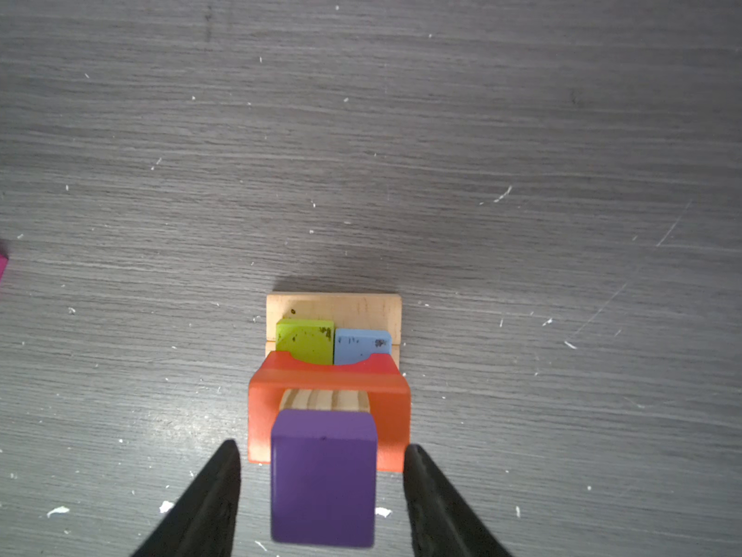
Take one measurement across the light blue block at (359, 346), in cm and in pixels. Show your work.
Real size ≈ 2.9 cm
Edge pixels: (334, 346), (391, 346)
Size in pixels = 391 - 334 = 57 px
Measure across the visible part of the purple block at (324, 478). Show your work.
Real size ≈ 2.9 cm
Edge pixels: (271, 476), (375, 480)
Size in pixels = √((375 - 271)² + (480 - 476)²) = 104 px
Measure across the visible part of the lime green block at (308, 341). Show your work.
Real size ≈ 2.9 cm
Edge pixels: (276, 340), (333, 342)
Size in pixels = √((333 - 276)² + (342 - 340)²) = 57 px
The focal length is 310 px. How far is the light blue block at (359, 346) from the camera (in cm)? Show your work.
Depth = focal length · real size / size in pixels = 310 · 2.9 / 57 = 15.8 cm
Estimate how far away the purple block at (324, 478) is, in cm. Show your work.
Depth = focal length · real size / size in pixels = 310 · 2.9 / 104 = 8.6 cm
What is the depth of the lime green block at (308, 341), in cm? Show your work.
Depth = focal length · real size / size in pixels = 310 · 2.9 / 57 = 15.8 cm
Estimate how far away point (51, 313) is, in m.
0.201
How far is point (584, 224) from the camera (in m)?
0.172
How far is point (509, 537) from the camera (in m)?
0.188
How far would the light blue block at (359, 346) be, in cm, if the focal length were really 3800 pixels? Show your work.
Depth = focal length · real size / size in pixels = 3800 · 2.9 / 57 = 193.3 cm
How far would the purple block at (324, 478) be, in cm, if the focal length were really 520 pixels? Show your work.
Depth = focal length · real size / size in pixels = 520 · 2.9 / 104 = 14.5 cm
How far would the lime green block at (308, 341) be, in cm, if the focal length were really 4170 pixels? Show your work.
Depth = focal length · real size / size in pixels = 4170 · 2.9 / 57 = 212.2 cm
